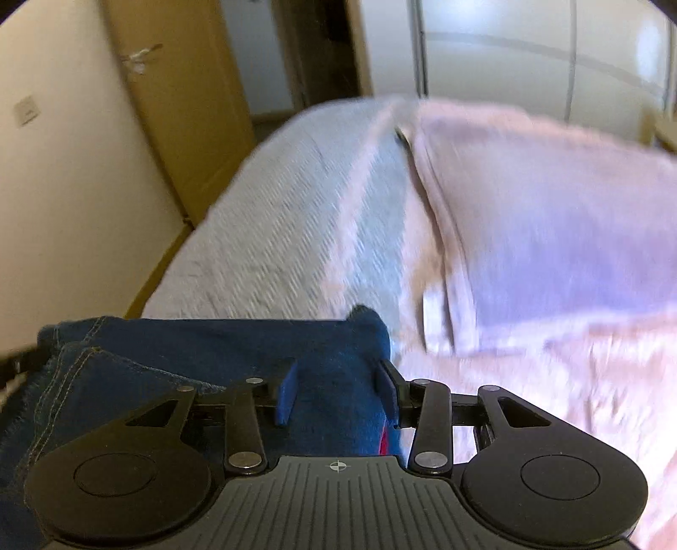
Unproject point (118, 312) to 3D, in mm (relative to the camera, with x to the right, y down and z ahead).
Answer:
(-951, 77, 1114)

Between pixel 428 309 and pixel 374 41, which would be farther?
pixel 374 41

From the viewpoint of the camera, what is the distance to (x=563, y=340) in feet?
0.878

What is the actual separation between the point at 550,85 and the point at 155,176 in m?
2.144

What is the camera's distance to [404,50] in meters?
1.249

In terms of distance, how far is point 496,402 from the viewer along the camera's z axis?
7.8 cm

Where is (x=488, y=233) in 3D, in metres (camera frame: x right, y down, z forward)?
(0.158, -0.064, 0.306)

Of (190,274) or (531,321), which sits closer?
(531,321)

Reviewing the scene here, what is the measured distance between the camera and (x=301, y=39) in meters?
2.253

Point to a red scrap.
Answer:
(384, 440)

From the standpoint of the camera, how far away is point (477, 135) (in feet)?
1.375

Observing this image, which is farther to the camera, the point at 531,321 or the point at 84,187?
the point at 84,187

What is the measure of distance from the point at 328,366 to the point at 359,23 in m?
1.751

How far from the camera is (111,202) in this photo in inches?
40.35

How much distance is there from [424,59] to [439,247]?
4.987 feet

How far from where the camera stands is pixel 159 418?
0.239 ft

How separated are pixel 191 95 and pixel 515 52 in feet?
5.608

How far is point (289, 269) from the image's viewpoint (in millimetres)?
356
